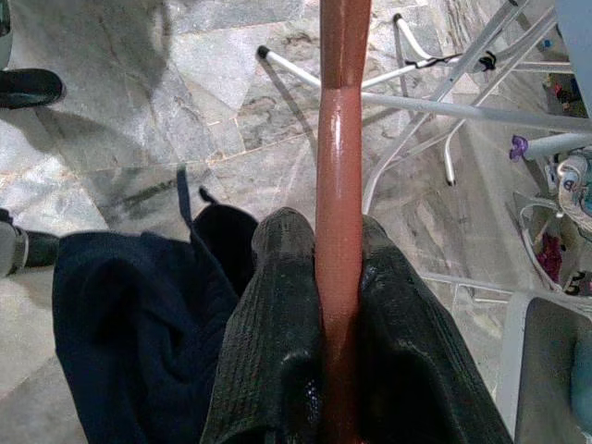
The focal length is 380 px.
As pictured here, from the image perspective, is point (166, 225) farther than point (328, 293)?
Yes

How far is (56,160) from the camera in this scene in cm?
72.3

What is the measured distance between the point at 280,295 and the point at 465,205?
1359mm

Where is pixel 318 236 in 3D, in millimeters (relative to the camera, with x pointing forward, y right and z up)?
(72, 4, -4)

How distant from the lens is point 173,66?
2.779 ft

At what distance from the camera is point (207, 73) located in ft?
2.903

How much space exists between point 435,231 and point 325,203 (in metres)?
1.218

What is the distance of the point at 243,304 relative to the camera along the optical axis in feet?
0.207

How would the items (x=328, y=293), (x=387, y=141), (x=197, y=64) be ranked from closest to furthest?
1. (x=328, y=293)
2. (x=197, y=64)
3. (x=387, y=141)

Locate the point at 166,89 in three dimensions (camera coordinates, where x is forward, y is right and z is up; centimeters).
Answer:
(83.8, -28.5, 28.5)

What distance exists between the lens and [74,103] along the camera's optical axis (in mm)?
744

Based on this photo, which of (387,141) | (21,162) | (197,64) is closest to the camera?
(21,162)

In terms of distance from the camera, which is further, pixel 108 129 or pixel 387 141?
pixel 387 141

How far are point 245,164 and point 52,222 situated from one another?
0.421m

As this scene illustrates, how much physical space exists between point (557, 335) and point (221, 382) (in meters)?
1.036

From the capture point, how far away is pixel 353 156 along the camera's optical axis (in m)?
0.075

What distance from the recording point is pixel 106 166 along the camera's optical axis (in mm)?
767

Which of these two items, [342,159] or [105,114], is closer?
[342,159]

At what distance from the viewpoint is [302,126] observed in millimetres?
1001

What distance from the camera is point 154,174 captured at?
81.5 cm

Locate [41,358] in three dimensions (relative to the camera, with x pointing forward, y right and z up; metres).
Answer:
(0.692, -0.467, -0.260)

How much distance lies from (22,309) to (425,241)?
1.038 meters

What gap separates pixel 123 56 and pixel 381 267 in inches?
35.10
